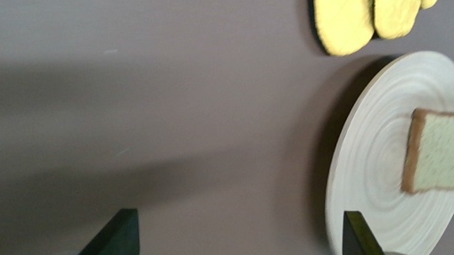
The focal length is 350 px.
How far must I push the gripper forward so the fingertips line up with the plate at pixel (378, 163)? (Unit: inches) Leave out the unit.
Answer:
10.1
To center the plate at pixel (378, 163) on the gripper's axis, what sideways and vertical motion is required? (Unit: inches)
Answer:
5.9 right; 2.2 down
